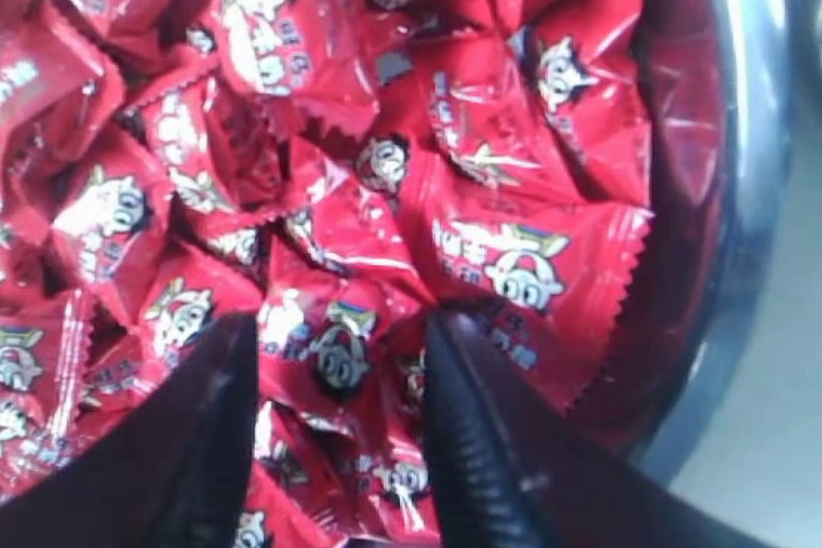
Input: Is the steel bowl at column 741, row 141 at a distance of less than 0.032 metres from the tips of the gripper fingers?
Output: no
